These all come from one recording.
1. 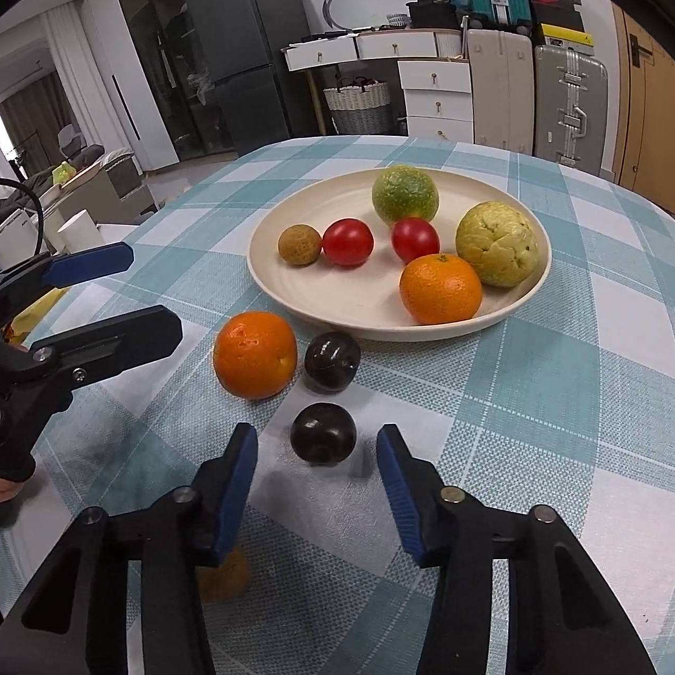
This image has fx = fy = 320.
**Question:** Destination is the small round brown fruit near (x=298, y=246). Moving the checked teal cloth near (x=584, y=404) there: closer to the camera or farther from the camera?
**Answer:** farther

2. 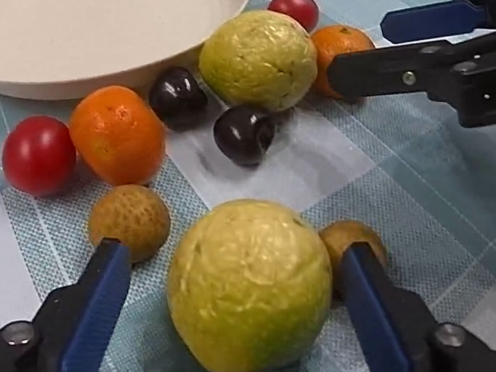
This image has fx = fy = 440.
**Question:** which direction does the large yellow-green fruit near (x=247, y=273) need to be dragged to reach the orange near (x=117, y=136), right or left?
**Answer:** left

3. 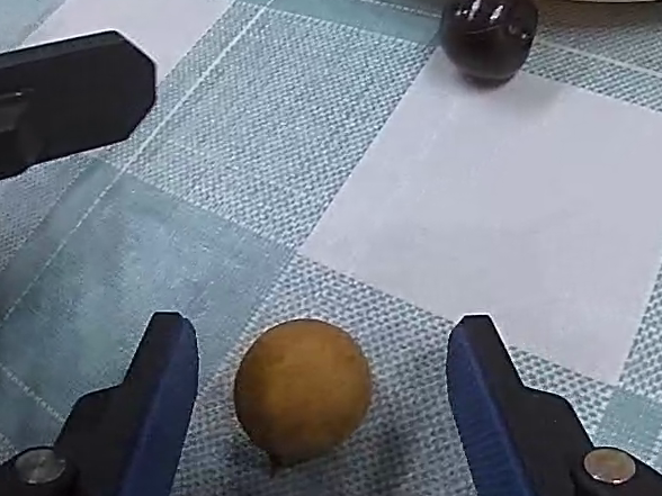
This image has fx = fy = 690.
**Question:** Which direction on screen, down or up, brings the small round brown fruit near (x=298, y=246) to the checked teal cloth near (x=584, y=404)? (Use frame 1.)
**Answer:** down

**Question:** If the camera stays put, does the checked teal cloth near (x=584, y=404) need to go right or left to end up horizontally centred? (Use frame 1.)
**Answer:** left

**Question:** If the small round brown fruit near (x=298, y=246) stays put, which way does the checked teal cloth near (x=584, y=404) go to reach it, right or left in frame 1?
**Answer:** left

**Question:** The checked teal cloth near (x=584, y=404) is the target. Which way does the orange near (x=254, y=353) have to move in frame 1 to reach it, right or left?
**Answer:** right

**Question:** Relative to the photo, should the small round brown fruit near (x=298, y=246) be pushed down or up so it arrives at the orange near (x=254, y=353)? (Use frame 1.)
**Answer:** down

